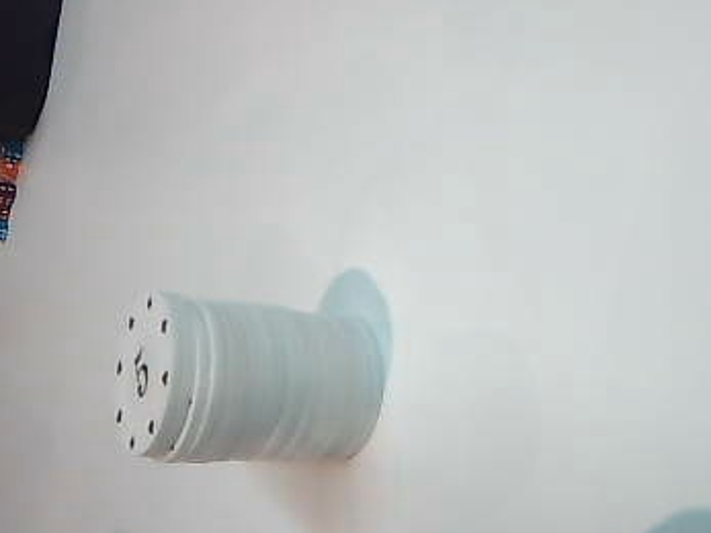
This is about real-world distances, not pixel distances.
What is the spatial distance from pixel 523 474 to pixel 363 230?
0.090 m

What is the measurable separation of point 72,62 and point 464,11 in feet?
1.272

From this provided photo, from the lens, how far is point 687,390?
0.497 feet

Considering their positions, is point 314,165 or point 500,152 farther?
point 314,165

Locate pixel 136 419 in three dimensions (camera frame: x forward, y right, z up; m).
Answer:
(0.220, -0.051, -0.036)

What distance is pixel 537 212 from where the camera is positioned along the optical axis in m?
0.190

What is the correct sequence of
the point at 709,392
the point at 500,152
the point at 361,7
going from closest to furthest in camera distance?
the point at 709,392 → the point at 500,152 → the point at 361,7

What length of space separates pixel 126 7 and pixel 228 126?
0.566 feet

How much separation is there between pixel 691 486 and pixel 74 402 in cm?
36.9

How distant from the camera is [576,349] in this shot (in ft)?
0.573

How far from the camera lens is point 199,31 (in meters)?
0.383

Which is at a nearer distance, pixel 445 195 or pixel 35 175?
pixel 445 195

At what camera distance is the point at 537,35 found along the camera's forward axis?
0.199 m

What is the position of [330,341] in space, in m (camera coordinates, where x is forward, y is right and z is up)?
(0.226, -0.006, -0.018)

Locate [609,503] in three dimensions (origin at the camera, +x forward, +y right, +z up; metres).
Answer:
(0.162, 0.045, -0.042)

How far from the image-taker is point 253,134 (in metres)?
0.323

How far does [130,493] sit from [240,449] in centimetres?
17.8

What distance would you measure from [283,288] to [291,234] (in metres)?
0.016

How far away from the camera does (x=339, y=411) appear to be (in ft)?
0.736

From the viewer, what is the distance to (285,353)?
8.56 inches

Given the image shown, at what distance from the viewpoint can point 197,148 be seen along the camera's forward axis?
36.7cm

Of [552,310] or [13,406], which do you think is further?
[13,406]

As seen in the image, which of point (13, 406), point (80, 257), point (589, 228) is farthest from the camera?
point (13, 406)
